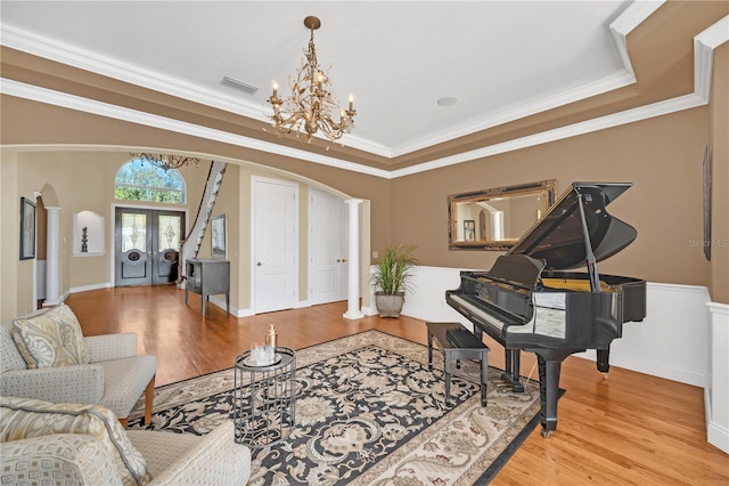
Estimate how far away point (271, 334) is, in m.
2.159
